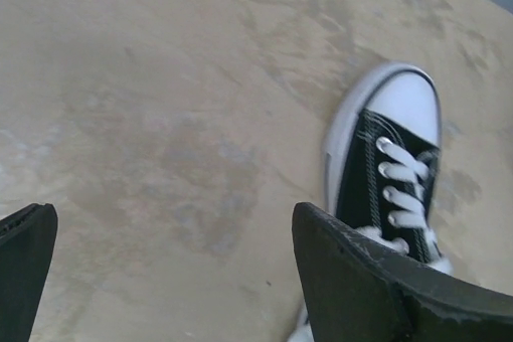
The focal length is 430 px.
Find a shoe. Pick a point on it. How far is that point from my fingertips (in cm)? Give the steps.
Where the fingertips would meet: pixel (171, 214), depth ~ 14.8 cm
Shoe: pixel (381, 142), depth ~ 29.3 cm
Forward = object depth - fingertip depth = 29.3 - 14.8 = 14.5 cm
Right of the fingertips ~ 13.5 cm
Down from the fingertips ~ -2.4 cm
Total distance = sqrt(forward**2 + right**2 + down**2) = sqrt(14.5**2 + 13.5**2 + (-2.4)**2) = 20.0 cm
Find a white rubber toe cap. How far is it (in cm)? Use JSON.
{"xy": [402, 102], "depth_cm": 30.6}
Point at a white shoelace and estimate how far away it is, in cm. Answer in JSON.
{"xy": [408, 171], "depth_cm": 28.4}
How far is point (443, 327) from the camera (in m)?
0.060
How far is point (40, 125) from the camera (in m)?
0.258
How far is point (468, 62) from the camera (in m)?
0.386
